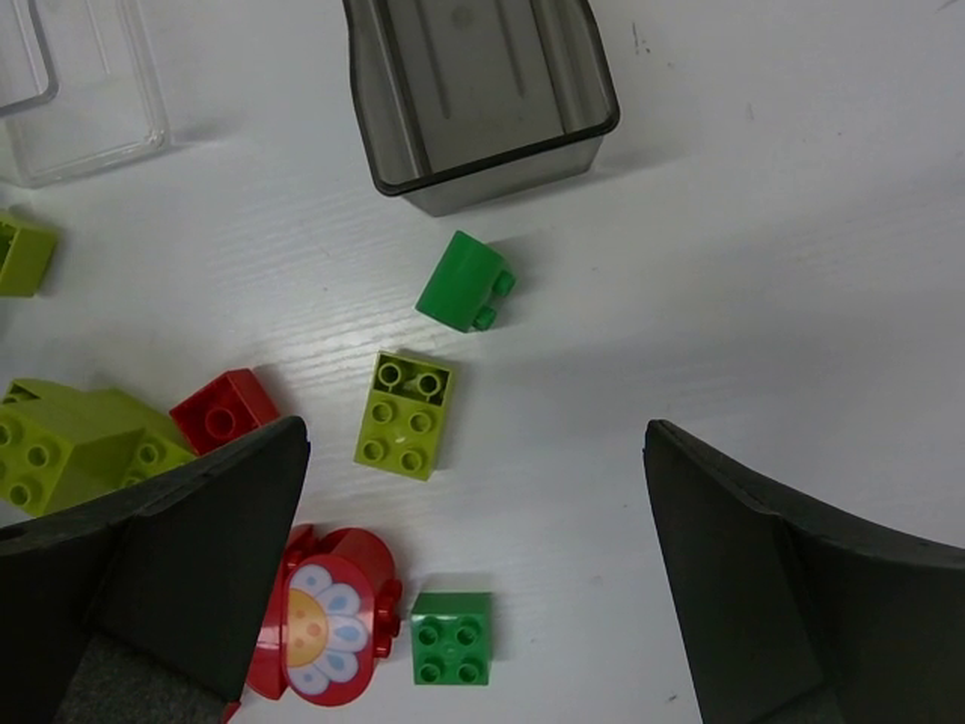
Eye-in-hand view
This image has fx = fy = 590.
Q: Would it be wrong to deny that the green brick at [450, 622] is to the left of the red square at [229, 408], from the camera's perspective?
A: no
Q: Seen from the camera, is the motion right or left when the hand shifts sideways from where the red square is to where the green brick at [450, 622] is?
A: right
